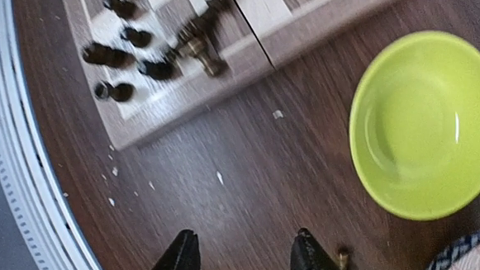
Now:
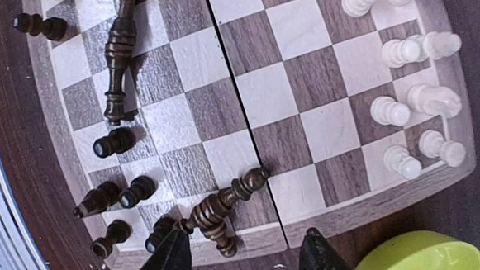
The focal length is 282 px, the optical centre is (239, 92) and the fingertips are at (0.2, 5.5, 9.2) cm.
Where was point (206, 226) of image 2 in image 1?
[189, 38]
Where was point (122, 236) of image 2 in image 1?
[124, 92]
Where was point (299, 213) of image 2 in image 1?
[270, 24]
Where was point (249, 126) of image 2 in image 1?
out of view
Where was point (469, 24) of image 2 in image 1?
out of view
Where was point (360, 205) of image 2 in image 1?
[323, 6]
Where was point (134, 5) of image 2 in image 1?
out of view
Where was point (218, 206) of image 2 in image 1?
[198, 21]
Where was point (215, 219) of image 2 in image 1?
[196, 31]
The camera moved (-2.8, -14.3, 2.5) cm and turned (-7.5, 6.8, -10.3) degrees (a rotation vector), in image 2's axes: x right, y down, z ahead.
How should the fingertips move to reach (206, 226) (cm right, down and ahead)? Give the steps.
Same point in image 1: (189, 38)
Lens distortion: significant, but it mostly cancels in the depth
With the camera's turn undone = (189, 38) rotated by (7.5, -6.8, 10.3) degrees = (166, -15)
Disparity in y = -15 - 226 = -241 px
Pixels from centre = -15 - 92 = -107 px
Depth = (focal length · move down - pixels from centre · move ahead) / disparity = (282 · (-14.3) - (-107) · 2.5) / (-241) = (-4032.6 - (-267.5)) / (-241) = -3765.1 / (-241) = 15.6 cm
Right of the camera ≈ -2.0 cm
Down from the camera ≈ 8.1 cm
From the fingertips = (right, down, depth) - fingertips = (-2.0, 8.1, 15.6) - (0.2, 5.5, 9.2) = (-2.2, 2.6, 6.4) cm
Between the fingers? no
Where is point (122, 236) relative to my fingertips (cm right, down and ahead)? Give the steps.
Same point in image 1: (124, 92)
Lens distortion: too large to triangulate
Estimated depth ≈ 16.2 cm
Right of the camera ≈ -7.9 cm
Down from the camera ≈ 9.8 cm
From the fingertips = (right, down, depth) - fingertips = (-7.9, 9.8, 16.2) - (0.2, 5.5, 9.2) = (-8.1, 4.3, 7.0) cm
Between the fingers? no
